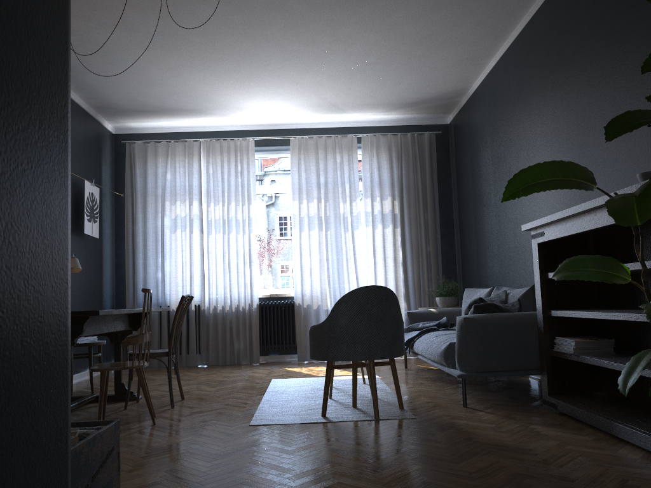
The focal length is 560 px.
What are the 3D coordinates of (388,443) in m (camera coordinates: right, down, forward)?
(0.32, 0.96, 2.84)

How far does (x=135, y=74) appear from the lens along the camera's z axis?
18.0 ft

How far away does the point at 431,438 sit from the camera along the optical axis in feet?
9.50

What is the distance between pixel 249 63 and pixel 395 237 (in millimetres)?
2756

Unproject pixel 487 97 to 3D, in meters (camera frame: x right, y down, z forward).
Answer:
(1.65, -1.58, 5.71)

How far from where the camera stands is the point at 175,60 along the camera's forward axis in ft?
17.1

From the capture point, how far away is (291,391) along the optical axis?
15.0 feet

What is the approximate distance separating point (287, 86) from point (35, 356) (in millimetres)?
5069

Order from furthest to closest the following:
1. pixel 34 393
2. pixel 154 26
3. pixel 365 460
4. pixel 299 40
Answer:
1. pixel 299 40
2. pixel 154 26
3. pixel 365 460
4. pixel 34 393

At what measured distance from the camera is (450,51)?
5.25 m

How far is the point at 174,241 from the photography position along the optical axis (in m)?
6.89

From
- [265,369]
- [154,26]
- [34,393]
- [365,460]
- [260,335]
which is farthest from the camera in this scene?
[260,335]

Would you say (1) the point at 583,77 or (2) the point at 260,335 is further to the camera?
(2) the point at 260,335

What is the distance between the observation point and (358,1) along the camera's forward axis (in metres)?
4.31

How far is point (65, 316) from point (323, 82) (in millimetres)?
4876

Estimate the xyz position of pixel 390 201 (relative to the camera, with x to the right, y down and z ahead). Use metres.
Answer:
(0.80, -0.65, 7.01)

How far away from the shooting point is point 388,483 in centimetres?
222

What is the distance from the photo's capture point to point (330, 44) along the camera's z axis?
501 cm

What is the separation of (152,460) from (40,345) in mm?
1576

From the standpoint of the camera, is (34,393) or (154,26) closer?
(34,393)

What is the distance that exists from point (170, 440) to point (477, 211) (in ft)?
14.0

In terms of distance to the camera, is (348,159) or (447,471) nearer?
(447,471)

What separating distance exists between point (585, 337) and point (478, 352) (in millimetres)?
641
